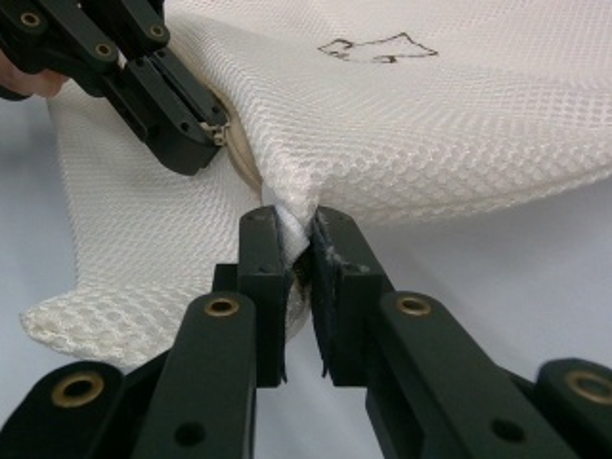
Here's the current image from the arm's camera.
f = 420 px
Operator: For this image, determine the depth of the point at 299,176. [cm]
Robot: Approximately 10.1 cm
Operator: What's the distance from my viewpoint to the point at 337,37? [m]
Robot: Approximately 0.259 m
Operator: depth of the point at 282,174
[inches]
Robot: Approximately 4.0 in
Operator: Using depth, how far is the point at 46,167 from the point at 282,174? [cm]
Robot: Approximately 18.9 cm
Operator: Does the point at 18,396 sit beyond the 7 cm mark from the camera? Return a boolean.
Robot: True
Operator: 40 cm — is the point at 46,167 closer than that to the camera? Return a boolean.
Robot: True
